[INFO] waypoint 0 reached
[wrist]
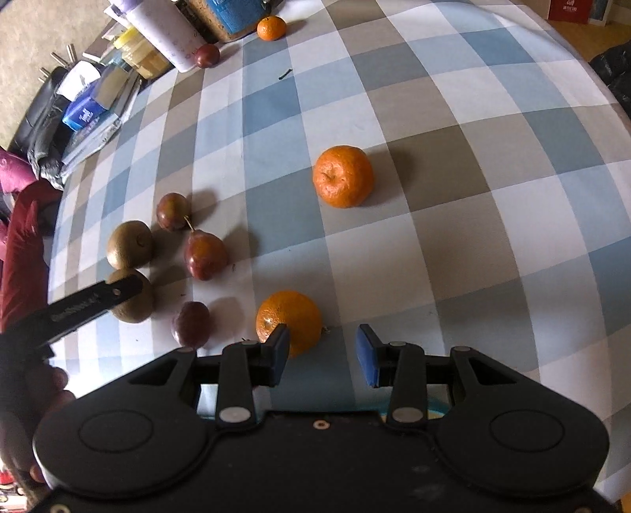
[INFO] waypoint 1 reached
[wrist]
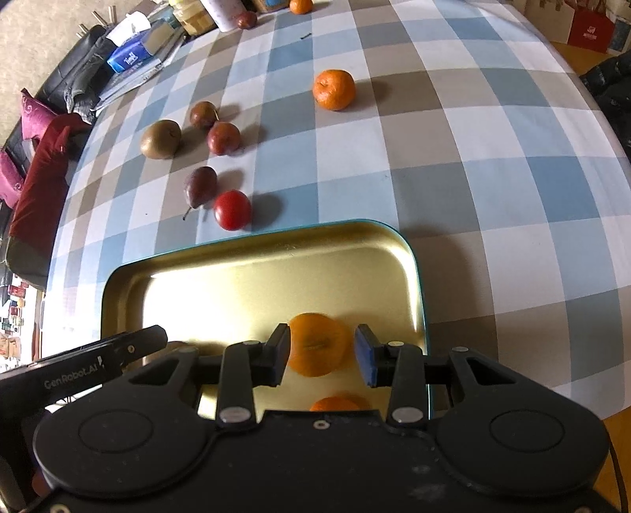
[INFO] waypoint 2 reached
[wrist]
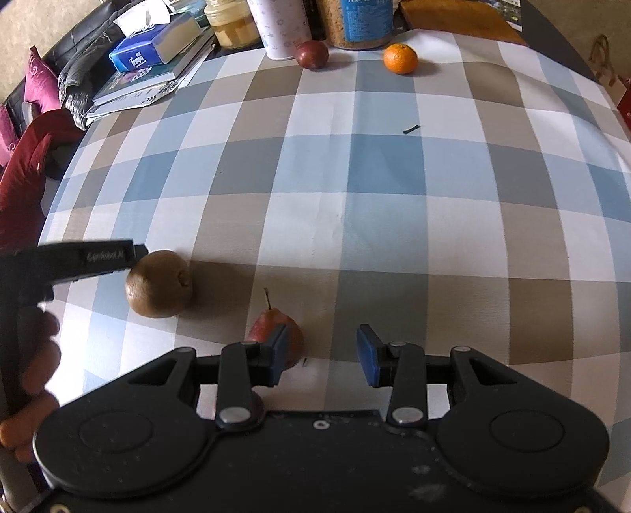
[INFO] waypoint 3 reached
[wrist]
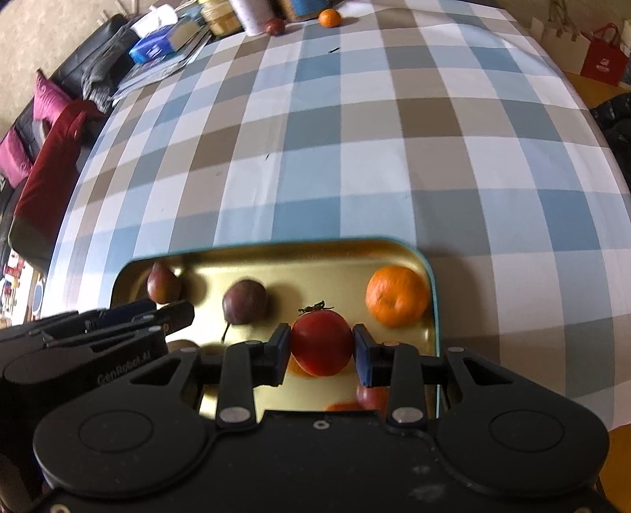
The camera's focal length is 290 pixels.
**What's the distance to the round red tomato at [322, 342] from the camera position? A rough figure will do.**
I'd say 13 cm.

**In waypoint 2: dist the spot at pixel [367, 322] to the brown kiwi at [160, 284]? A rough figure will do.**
They're about 15 cm apart.

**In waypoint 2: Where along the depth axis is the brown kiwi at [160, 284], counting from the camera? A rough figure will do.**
That's 19 cm.

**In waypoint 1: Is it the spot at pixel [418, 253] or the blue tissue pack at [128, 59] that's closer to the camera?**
The spot at pixel [418, 253], by the look of it.

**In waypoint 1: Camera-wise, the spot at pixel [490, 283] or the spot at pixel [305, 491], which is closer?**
The spot at pixel [305, 491], it seems.

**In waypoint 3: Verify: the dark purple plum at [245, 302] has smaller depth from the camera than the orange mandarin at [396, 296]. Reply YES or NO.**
NO.

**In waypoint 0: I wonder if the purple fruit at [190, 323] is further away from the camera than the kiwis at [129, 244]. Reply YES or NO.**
NO.

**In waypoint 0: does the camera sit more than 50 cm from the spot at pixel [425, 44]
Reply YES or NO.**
NO.

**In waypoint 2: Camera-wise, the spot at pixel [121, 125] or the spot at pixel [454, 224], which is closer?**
The nearer one is the spot at pixel [454, 224].

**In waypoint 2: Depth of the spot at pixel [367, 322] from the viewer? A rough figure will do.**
The camera is 20 cm from the spot at pixel [367, 322].

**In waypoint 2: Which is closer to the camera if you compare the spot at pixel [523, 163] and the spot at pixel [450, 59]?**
Closer: the spot at pixel [523, 163]

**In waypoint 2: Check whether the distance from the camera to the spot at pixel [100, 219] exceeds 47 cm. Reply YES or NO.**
NO.

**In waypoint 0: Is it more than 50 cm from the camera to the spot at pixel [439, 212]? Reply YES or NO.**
NO.

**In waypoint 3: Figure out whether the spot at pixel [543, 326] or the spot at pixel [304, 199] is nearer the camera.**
It looks like the spot at pixel [543, 326] is nearer.

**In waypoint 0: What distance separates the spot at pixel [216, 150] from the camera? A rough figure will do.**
Roughly 28 cm.

